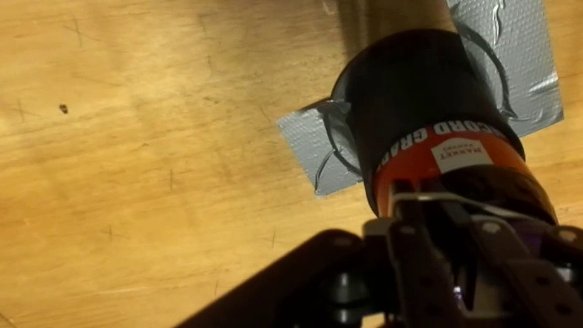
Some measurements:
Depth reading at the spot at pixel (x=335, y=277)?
0.113 metres.
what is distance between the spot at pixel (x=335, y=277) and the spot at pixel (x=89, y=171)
0.236 metres.
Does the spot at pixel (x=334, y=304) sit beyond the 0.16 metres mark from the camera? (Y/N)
N.
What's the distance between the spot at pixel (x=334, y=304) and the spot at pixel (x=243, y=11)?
0.172 metres.
